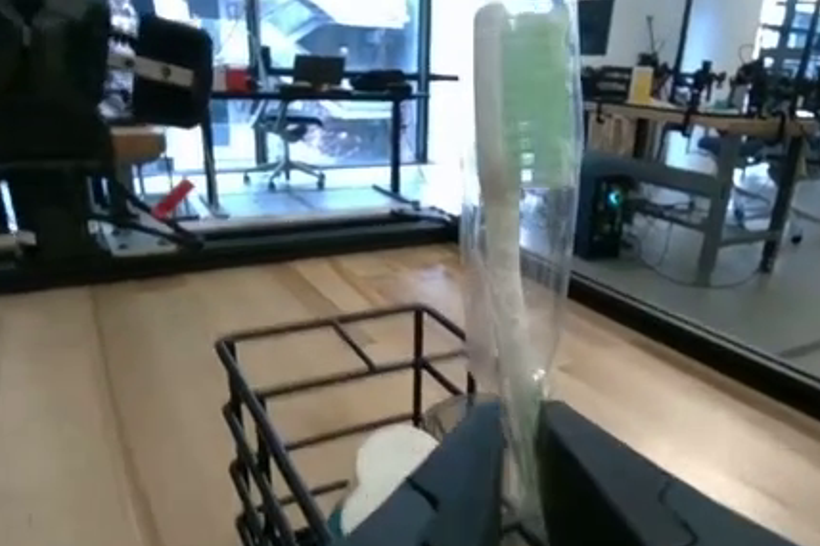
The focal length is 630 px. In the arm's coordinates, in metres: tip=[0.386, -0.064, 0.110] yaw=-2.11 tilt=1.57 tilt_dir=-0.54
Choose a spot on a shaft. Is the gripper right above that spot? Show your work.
Shaft: pixel (523, 403)
Where the gripper would land: (529, 433)
Offset right in the picture ~ -0.002 m
Offset up in the picture ~ -0.008 m, ignoring height (the point only appears above the landing spot because of the viewpoint)
Picture right, in the arm's axes = (cos(yaw), sin(yaw)) = (cos(-2.11), sin(-2.11)) = (-0.513, -0.858)
Picture up, in the arm's axes = (-sin(yaw), cos(yaw)) = (0.858, -0.513)
Move = offset right * picture right + offset up * picture up = -0.002 * (-0.513, -0.858) + (-0.008) * (0.858, -0.513) = (-0.006, 0.006) m
New position = tip + move = (0.386, -0.064) + (-0.006, 0.006) = (0.380, -0.058) m
Distance to move = sqrt((-0.006)**2 + 0.006**2) = 0.008 m
Lined up (within 0.02 m)? 0.008 < 0.02, so yes
